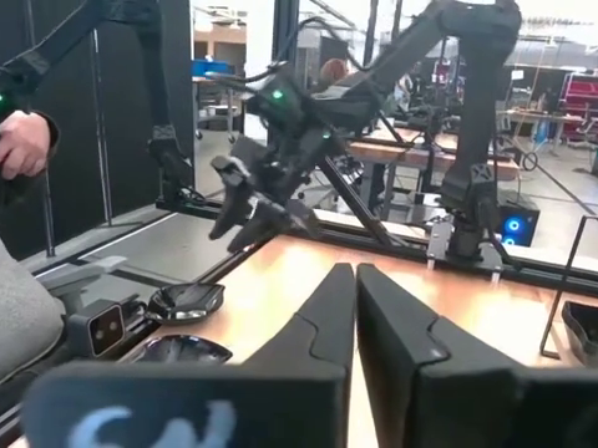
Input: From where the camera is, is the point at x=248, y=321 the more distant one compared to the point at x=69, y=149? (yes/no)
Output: No.
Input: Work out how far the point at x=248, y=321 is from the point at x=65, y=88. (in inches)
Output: About 87.6 inches.
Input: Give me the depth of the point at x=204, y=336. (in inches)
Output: About 19.0 inches.
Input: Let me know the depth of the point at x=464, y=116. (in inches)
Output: About 24.4 inches.
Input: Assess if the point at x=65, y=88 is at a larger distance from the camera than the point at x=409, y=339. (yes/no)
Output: Yes.
